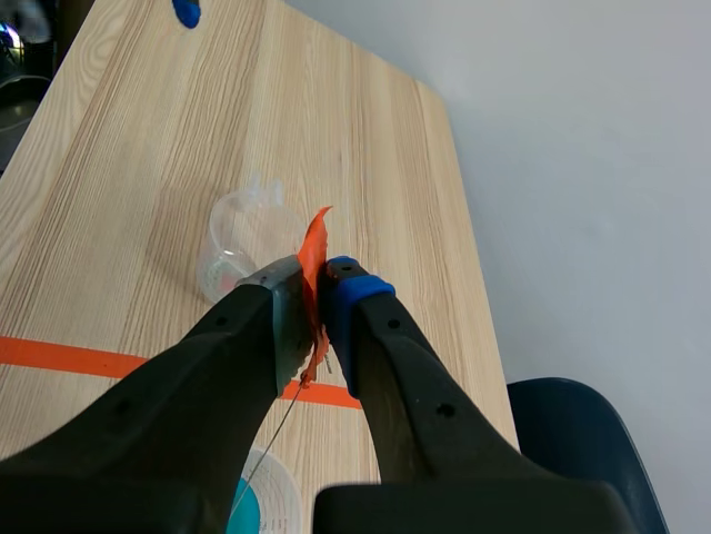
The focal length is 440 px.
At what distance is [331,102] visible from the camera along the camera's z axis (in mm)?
674

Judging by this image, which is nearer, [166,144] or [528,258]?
[166,144]

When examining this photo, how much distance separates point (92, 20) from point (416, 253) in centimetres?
48.7

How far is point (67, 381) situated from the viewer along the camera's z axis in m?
0.328

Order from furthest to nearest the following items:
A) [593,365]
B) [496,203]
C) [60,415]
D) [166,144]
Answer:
[593,365] → [496,203] → [166,144] → [60,415]

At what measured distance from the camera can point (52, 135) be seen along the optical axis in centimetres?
41.3

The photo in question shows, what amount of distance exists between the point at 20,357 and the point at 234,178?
0.896 feet

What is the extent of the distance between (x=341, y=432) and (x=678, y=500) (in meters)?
1.203

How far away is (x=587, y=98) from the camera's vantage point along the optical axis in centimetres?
76.2

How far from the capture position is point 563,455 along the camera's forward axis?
1.847ft

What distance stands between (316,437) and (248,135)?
0.370m

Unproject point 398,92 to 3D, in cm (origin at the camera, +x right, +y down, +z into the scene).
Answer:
(6.6, -31.4, 79.5)

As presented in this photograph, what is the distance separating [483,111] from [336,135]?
371 mm

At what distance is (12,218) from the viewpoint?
361mm

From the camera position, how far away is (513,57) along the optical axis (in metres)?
0.780

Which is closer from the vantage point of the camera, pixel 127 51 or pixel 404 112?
pixel 127 51

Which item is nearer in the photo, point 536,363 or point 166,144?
point 166,144

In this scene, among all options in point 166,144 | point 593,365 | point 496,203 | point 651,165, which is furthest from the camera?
point 593,365

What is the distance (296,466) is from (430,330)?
0.241m

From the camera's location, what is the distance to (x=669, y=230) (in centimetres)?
80.8

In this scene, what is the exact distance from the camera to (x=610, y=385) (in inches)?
41.54

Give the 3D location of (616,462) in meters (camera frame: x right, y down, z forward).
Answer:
(0.315, 0.246, 0.532)

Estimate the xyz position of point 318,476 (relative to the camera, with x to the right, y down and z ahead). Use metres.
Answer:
(-0.040, 0.194, 0.394)
